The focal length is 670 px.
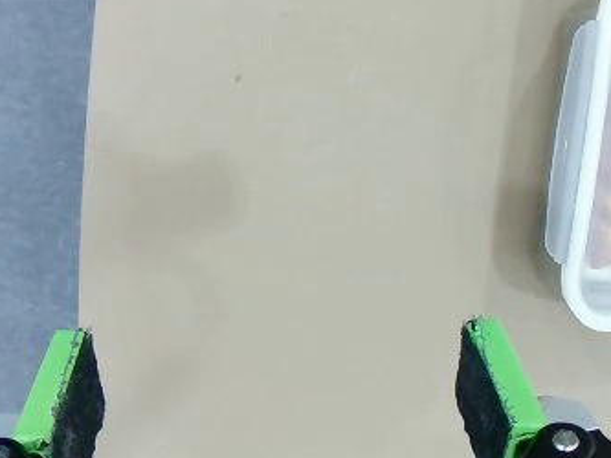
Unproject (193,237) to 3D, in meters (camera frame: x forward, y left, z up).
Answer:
(0.351, 0.059, -0.005)

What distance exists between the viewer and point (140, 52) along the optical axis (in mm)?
325

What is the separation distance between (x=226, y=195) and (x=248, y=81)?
0.199 feet

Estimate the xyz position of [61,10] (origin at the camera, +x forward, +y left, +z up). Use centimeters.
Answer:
(112.6, 45.4, 39.6)

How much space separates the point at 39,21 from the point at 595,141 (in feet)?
3.541

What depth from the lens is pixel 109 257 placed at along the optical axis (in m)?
0.347

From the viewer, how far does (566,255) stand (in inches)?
13.75

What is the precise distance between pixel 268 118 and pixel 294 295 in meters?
0.098

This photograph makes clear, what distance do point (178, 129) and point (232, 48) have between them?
0.050 meters

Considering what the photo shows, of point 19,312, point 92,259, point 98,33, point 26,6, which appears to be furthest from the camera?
point 19,312

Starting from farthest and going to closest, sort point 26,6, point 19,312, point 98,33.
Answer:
point 19,312
point 26,6
point 98,33

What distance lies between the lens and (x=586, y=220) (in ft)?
1.120

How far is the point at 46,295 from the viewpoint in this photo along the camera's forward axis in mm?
1233

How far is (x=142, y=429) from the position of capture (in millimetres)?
372

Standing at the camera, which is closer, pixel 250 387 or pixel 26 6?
pixel 250 387

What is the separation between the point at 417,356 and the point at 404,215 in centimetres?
8.6

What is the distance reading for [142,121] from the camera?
0.333 metres

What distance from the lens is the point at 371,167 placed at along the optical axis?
355 mm

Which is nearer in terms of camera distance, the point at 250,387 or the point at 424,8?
the point at 424,8

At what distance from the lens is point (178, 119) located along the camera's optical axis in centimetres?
33.6

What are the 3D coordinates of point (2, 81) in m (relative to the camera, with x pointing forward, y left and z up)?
(1.139, 0.570, 0.266)

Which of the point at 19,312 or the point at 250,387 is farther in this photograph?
the point at 19,312

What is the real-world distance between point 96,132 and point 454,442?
0.283 m
